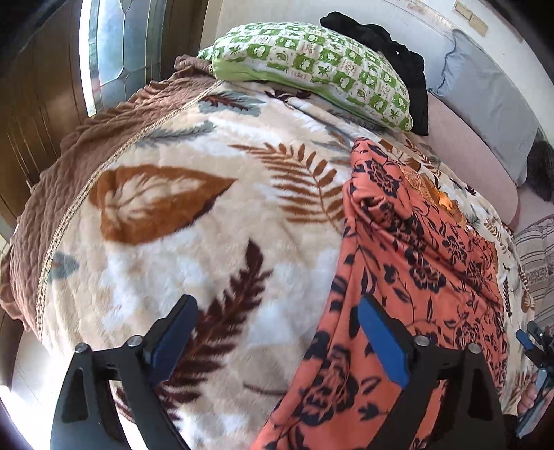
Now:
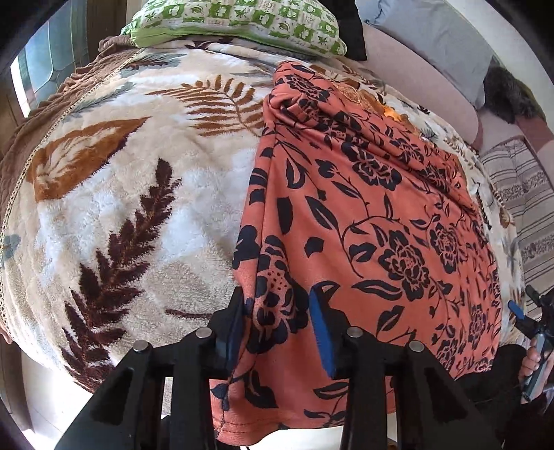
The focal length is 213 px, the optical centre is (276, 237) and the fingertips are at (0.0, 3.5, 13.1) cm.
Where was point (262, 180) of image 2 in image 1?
[342, 289]
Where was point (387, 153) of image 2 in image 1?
[439, 256]
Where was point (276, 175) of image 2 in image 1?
[353, 284]
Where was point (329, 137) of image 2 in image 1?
[397, 241]
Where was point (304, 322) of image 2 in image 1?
[350, 404]
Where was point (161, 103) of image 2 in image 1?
[246, 164]
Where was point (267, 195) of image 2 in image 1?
[344, 304]
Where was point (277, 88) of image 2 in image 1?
[358, 176]
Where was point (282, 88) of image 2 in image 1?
[363, 180]
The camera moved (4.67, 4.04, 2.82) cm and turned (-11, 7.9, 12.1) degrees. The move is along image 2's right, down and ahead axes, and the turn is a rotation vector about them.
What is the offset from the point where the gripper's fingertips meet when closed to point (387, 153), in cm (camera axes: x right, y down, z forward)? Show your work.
In image 1: (439, 256)
Lens distortion: too large to triangulate
Estimated depth ~ 22.4 cm
Right of the camera ~ 13.9 cm
Down from the camera ~ -10.5 cm
Offset = (right, down, depth) - fingertips = (13.9, -10.5, 22.4) - (0.0, 3.5, 13.1) = (13.9, -14.0, 9.3) cm
Would closing now pinch that exact spot? no
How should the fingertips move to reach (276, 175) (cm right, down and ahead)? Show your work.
In image 1: (353, 284)
Lens distortion: too large to triangulate
Estimated depth ~ 15.4 cm
Right of the camera ~ 0.0 cm
Down from the camera ~ -4.7 cm
Offset = (right, down, depth) - fingertips = (0.0, -4.7, 15.4) - (0.0, 3.5, 13.1) = (0.0, -8.2, 2.3) cm
Would closing now pinch that exact spot? no
